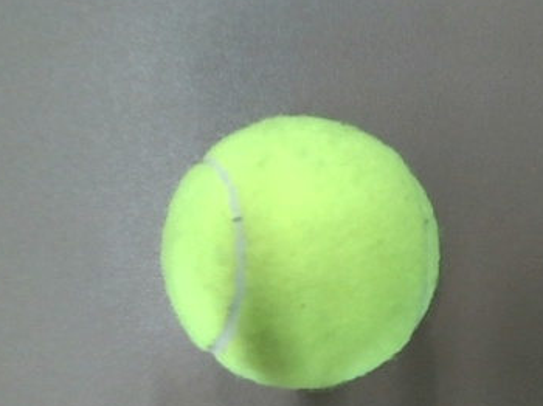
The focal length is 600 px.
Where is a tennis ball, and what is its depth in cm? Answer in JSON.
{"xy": [301, 228], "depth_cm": 13.0}
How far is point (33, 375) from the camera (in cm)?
16.6
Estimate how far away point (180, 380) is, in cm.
16.5
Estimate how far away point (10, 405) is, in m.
0.17
